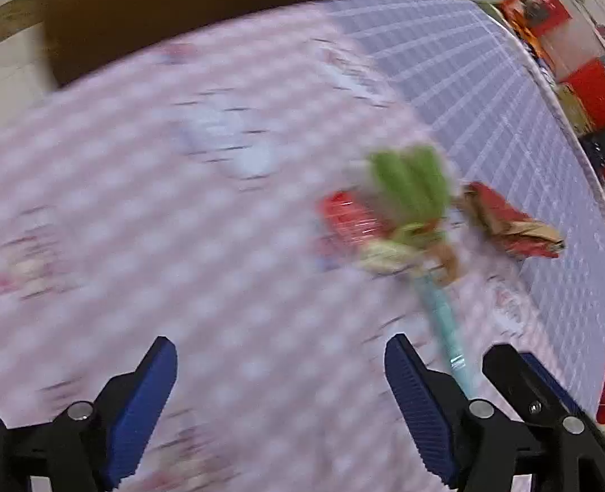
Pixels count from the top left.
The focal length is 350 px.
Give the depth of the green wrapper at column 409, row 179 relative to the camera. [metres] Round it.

0.26

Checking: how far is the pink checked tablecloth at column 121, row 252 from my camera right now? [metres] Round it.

0.18

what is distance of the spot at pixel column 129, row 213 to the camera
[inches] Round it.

7

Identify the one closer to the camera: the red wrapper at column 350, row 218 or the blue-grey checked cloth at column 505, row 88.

red wrapper

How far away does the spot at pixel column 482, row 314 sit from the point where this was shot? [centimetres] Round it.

31

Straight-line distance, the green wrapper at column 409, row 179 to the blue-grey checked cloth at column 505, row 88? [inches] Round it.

18

